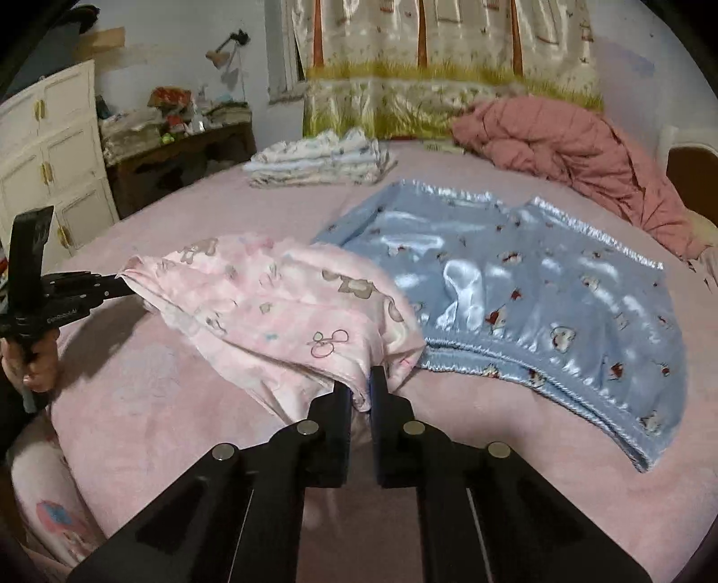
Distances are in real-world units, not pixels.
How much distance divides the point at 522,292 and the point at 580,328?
0.062 metres

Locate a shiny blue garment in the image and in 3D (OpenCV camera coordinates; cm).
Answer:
[560, 296], at (18.2, -0.5, 20.1)

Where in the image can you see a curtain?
[448,58]

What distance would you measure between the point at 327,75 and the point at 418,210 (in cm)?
109.6

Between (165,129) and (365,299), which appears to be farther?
(165,129)

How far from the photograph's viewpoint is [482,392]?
15.0 cm

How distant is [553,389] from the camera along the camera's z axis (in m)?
0.139

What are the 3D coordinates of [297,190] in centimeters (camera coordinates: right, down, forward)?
(-13.0, -23.7, 53.8)

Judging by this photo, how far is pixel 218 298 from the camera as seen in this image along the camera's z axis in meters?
0.161

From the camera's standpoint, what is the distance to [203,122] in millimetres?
1065

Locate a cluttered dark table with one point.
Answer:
(180, 148)

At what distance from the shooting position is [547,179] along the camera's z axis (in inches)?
25.71

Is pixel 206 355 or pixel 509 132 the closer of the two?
pixel 206 355

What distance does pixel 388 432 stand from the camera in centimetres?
7.6

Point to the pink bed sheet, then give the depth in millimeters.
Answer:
(171, 381), 165 millimeters

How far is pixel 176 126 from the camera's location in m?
0.980

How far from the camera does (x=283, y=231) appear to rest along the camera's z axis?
0.370m

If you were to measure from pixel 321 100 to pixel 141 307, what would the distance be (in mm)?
1250

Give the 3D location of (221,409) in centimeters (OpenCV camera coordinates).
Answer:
(-8.8, 6.8, 15.0)

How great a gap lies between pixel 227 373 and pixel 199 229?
0.375 metres

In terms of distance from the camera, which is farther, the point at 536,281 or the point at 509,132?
the point at 509,132
